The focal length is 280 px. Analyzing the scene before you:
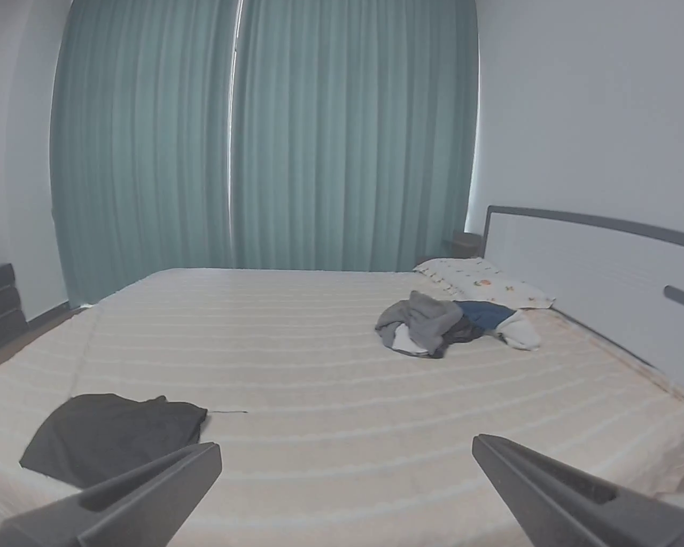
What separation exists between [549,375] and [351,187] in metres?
1.60

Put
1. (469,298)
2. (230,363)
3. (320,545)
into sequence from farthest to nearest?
(469,298), (230,363), (320,545)

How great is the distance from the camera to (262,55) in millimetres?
1573

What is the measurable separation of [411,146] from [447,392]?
172.5 centimetres

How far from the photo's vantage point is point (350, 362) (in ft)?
2.18

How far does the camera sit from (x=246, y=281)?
1.35 m

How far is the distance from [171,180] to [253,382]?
5.929ft

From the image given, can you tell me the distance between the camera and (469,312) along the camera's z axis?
33.16 inches

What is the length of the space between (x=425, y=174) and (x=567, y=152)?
98.9 cm

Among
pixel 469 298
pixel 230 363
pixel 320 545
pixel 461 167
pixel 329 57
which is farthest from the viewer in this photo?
pixel 461 167

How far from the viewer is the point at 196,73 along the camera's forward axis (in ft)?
5.15

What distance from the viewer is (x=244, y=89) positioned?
162.9 cm

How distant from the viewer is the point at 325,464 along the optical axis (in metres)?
0.37

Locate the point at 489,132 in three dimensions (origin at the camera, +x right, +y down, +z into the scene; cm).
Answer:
(97.6, -96.5, 164.7)

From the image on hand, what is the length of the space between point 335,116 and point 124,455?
197.0 cm

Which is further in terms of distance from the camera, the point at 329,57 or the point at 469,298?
the point at 329,57

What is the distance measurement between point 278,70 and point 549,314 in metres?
2.08

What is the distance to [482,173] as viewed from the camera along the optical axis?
1759 millimetres

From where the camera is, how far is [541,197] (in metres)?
1.21

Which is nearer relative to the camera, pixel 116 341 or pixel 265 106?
pixel 116 341

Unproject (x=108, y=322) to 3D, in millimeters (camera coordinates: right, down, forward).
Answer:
(-811, 149, 772)

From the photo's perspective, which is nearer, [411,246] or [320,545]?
[320,545]

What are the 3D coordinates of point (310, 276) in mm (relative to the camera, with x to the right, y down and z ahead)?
(-172, 15, 1503)
